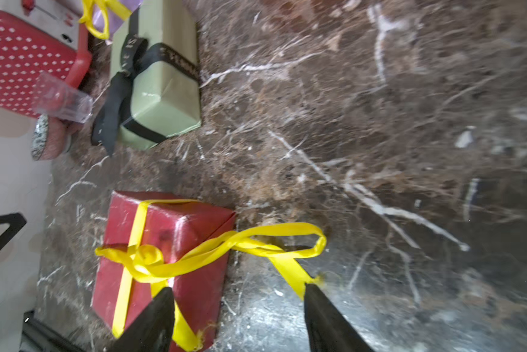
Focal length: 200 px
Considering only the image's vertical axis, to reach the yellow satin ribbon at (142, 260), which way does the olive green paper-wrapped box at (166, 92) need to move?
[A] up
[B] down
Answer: B
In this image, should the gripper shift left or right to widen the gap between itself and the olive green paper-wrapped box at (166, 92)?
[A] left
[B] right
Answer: B
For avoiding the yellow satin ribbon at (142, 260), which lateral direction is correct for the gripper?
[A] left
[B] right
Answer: B
